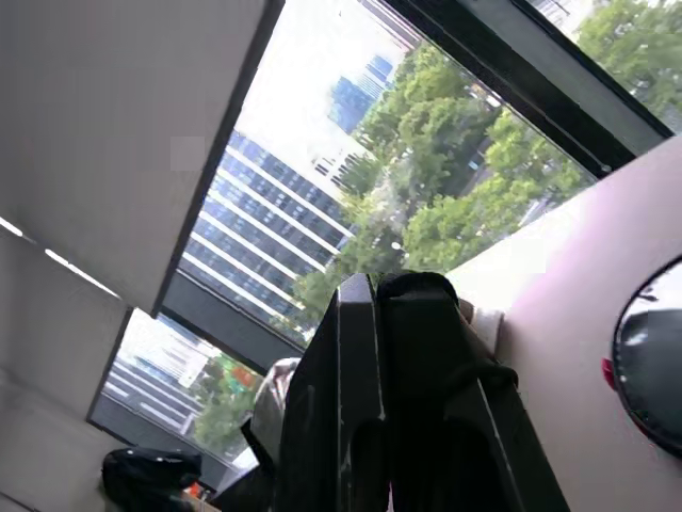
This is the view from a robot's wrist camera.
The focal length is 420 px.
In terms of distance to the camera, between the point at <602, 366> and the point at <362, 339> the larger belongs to the point at <602, 366>.
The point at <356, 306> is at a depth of 7.1 cm.
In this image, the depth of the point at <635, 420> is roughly 25.7 cm.
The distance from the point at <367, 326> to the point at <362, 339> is 0.3 cm.
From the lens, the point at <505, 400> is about 6.1 cm away.
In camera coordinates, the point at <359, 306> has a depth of 7.1 cm.
